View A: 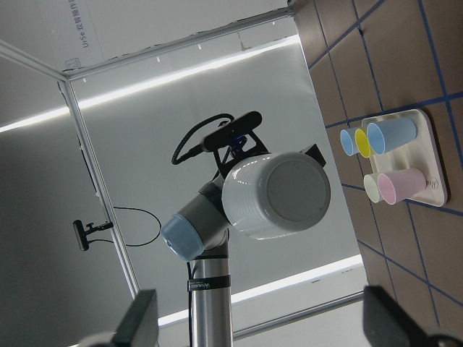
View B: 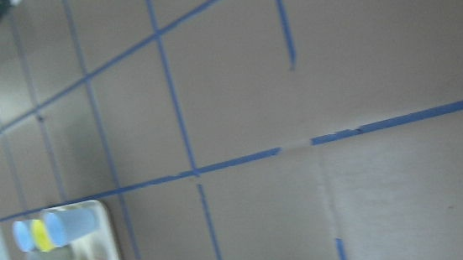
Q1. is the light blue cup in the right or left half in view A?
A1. right

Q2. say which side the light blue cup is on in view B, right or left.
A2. left

